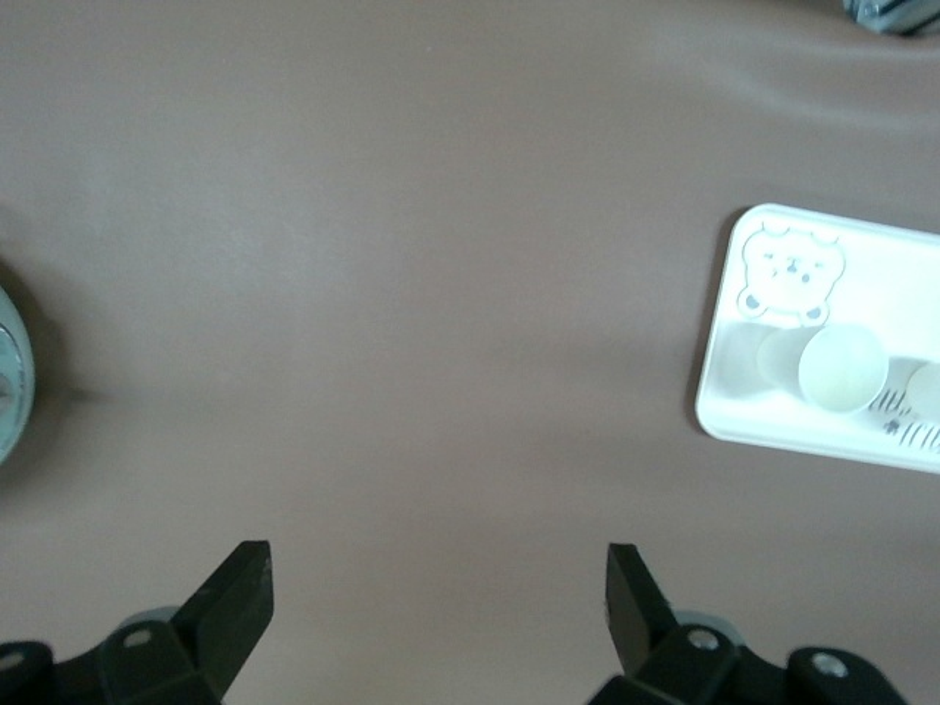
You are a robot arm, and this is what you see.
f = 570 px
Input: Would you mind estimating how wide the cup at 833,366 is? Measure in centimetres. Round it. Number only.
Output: 7
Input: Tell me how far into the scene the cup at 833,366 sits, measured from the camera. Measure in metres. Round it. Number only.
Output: 0.46
